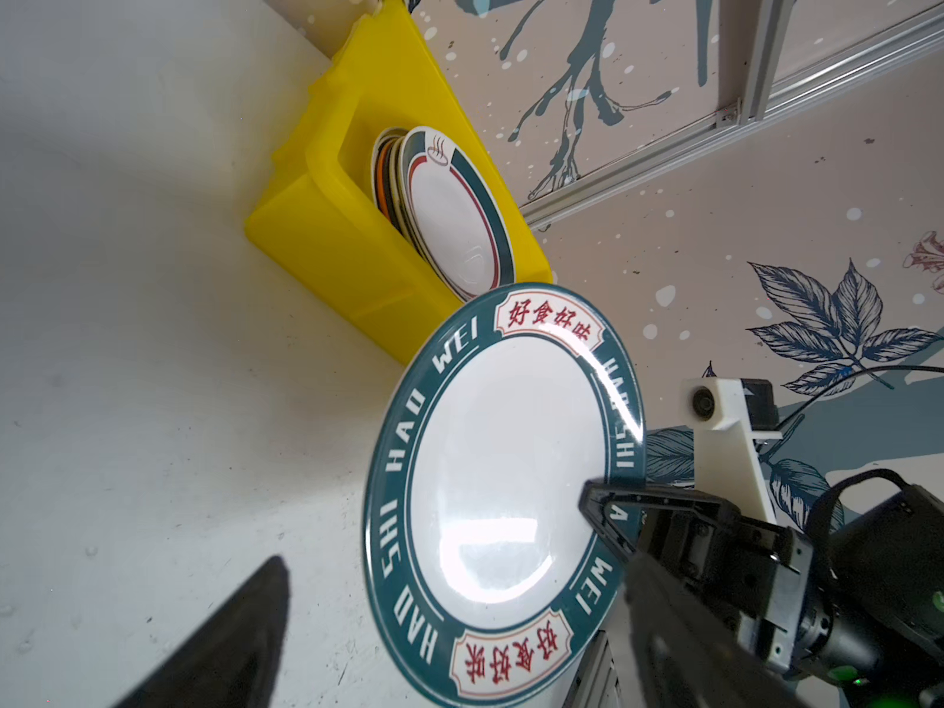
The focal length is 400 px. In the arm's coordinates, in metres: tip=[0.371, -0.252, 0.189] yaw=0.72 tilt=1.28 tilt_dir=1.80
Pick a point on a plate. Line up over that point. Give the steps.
Plate: pixel (498, 484)
Where the gripper would land: (113, 592)
Gap right in the image ≈ 0.092 m
Gap up in the image ≈ 0.041 m
Image right, in the arm's axes = (cos(yaw), sin(yaw)) = (cos(0.72), sin(0.72)) = (0.752, 0.659)
Image up, in the arm's axes = (-sin(yaw), cos(yaw)) = (-0.659, 0.752)
Move = gap right * image right + gap up * image up = 0.092 * (0.752, 0.659) + 0.041 * (-0.659, 0.752) = (0.042, 0.091) m
New position = tip + move = (0.371, -0.252) + (0.042, 0.091) = (0.413, -0.161) m
Distance to move = sqrt(0.042^2 + 0.091^2) = 0.100 m
Lined up already (within 0.02 m)? 0.100 >= 0.02, so no
